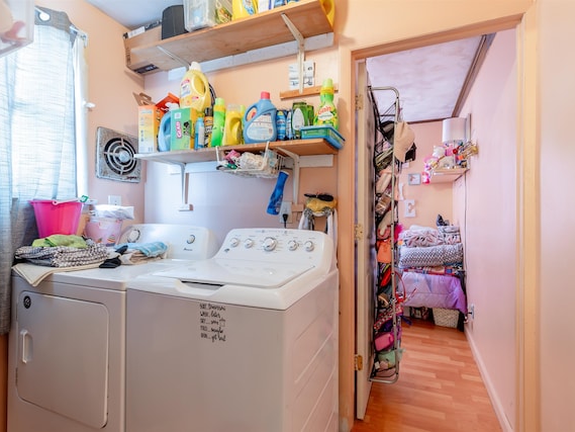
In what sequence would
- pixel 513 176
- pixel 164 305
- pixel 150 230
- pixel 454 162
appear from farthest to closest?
1. pixel 454 162
2. pixel 150 230
3. pixel 513 176
4. pixel 164 305

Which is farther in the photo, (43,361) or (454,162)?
(454,162)

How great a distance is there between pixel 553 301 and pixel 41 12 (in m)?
2.78

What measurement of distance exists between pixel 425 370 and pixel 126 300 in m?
2.26

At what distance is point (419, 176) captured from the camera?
174 inches

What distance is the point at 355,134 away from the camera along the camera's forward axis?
64.9 inches

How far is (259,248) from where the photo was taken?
1448 mm

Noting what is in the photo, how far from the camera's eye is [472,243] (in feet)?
8.97

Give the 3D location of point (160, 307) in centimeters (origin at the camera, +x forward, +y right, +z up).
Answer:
(102, -45, -32)

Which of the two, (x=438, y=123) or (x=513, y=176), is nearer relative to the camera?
(x=513, y=176)

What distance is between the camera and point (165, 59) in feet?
6.19

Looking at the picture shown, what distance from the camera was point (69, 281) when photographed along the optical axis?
1.20 m

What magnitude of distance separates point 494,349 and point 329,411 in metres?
1.28

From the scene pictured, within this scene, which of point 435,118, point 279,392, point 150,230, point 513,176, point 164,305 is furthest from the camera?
point 435,118

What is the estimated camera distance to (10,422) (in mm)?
1389

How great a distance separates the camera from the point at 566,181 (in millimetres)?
999

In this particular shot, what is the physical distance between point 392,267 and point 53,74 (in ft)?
7.57

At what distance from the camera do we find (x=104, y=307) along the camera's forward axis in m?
1.11

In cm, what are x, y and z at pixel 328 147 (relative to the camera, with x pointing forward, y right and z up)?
(148, 21, 35)

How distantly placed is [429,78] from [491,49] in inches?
35.1

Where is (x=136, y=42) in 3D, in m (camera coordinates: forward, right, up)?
(2.00, -1.04, 1.19)

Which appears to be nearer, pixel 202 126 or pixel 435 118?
pixel 202 126

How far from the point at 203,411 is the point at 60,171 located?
1512 millimetres
